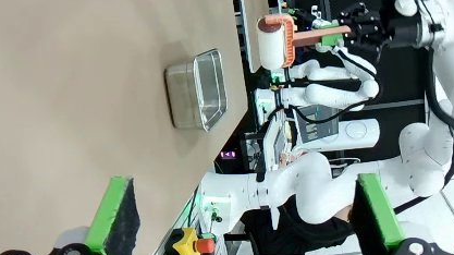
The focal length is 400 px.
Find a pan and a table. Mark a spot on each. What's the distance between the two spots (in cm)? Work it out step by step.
Pan: pixel (196, 89), depth ≈ 61.5 cm
Table: pixel (24, 3), depth ≈ 31.4 cm
Difference in the image plane ≈ 15.2 cm
Depth difference = 61.5 - 31.4 = 30.1 cm
Total distance = √(difference in the image plane² + depth difference²) = √(15.2² + 30.1²) = 33.7 cm
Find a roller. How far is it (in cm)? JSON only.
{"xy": [271, 39], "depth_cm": 67.4}
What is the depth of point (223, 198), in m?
1.114
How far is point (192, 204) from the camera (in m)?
1.059
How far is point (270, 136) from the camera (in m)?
2.245
